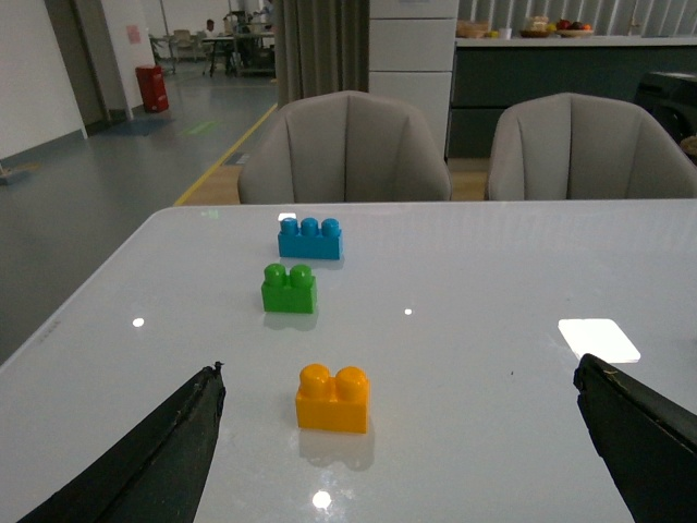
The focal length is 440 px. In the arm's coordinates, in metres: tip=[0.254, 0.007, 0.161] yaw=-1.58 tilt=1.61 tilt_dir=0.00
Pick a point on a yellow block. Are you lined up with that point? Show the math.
Yellow block: pixel (333, 399)
Where the gripper would land if it went straight down: below the image
Gap right in the image ≈ -0.014 m
Gap up in the image ≈ 0.200 m
Image right, in the arm's axes = (cos(yaw), sin(yaw)) = (cos(-1.58), sin(-1.58)) = (-0.009, -1.000)
Image up, in the arm's axes = (-sin(yaw), cos(yaw)) = (1.000, -0.009)
Move = gap right × image right + gap up × image up = -0.014 × (-0.009, -1.000) + 0.200 × (1.000, -0.009) = (0.200, 0.012) m
Goal = tip + move = (0.254, 0.007) + (0.200, 0.012) = (0.454, 0.019) m
Distance to move = √(0.200² + 0.012²) = 0.200 m
Lined up (within 0.02 m)? 0.200 ≥ 0.02, so no
